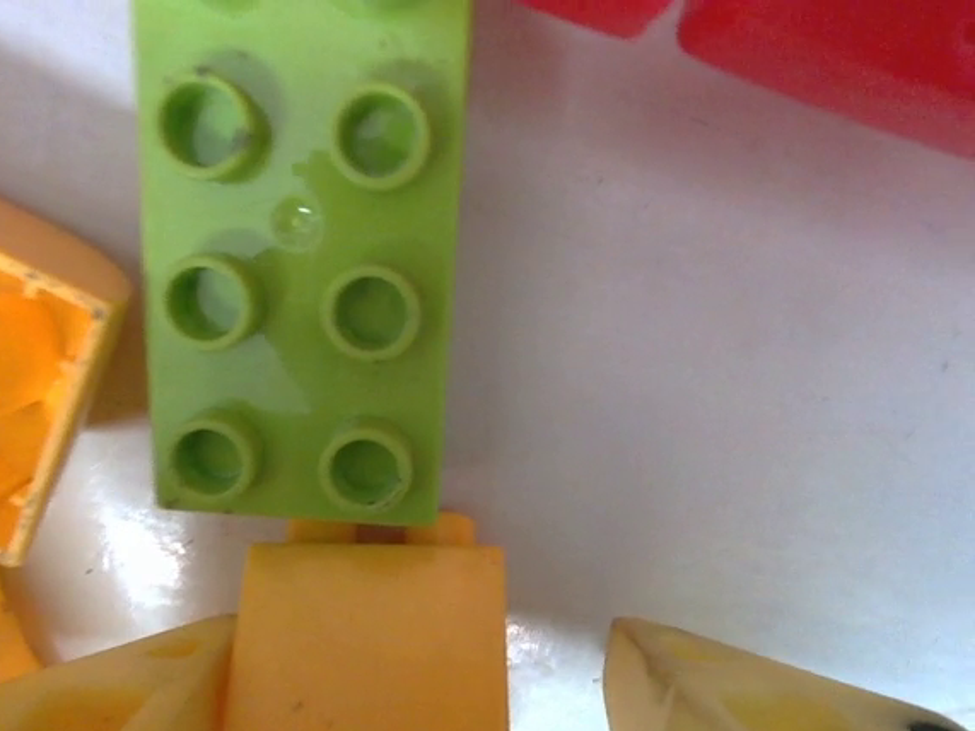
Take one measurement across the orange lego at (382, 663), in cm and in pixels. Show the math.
Real size: about 3.1 cm
Opposite edges: (229, 663), (506, 663)
Apparent size = 506 - 229 = 277 px
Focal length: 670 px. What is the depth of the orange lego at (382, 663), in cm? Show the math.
Distance = focal length * real size / apparent size = 670 * 3.1 / 277 = 7.5 cm
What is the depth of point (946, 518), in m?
0.095
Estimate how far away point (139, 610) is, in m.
0.101
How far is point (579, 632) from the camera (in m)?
0.101
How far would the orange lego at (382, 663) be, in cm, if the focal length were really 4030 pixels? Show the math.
Distance = focal length * real size / apparent size = 4030 * 3.1 / 277 = 45.1 cm
